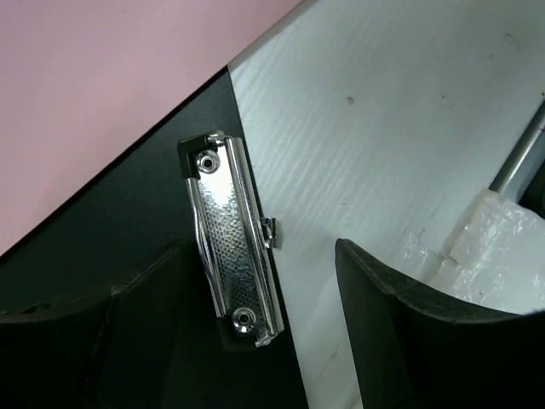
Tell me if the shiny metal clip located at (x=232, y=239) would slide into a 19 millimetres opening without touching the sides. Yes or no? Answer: no
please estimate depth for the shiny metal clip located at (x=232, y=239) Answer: about 150 millimetres
